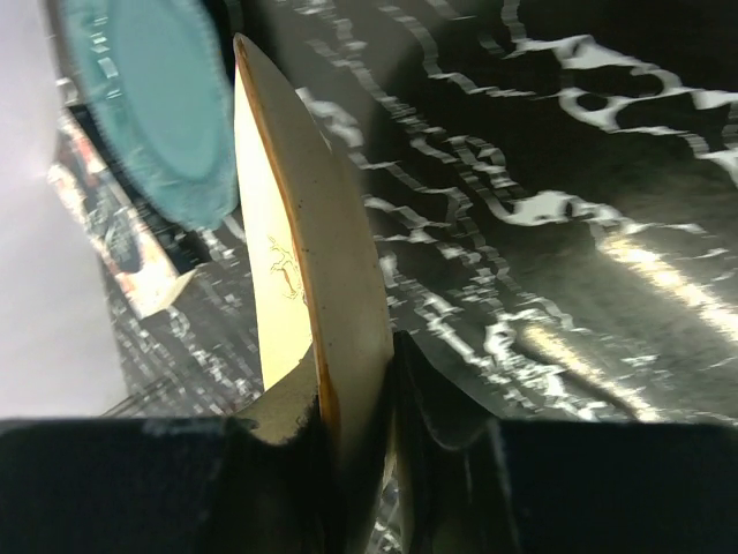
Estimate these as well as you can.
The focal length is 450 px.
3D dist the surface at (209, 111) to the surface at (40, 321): 21.2in.
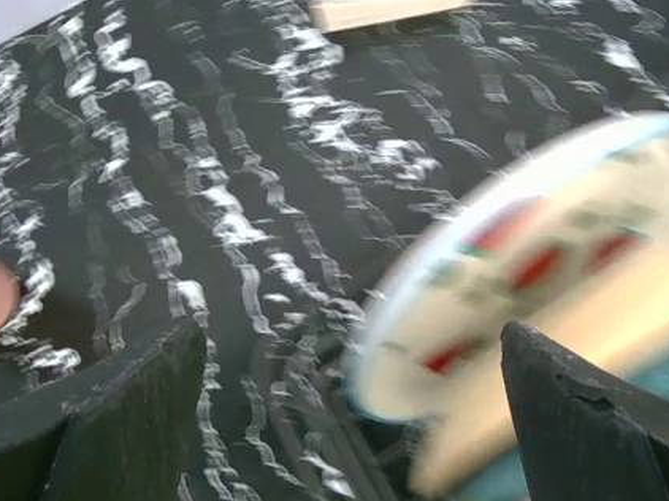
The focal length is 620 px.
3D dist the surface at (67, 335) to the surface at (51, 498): 16.1in.
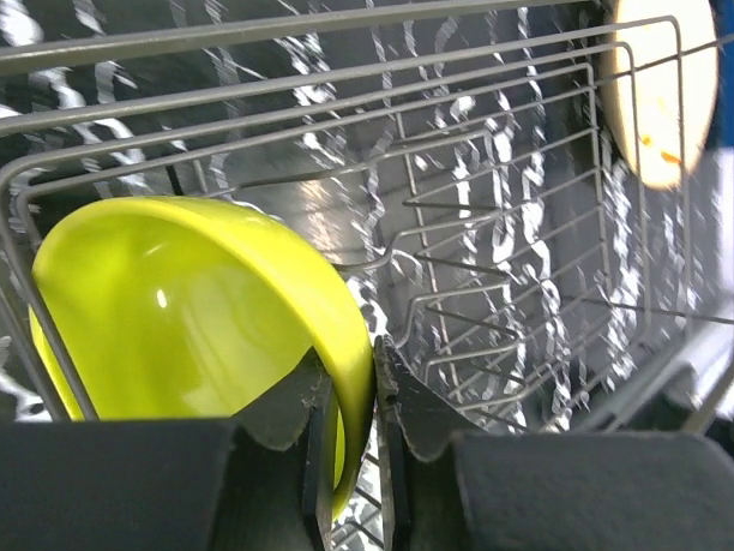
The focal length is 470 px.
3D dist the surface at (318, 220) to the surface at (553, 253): 8.7in.
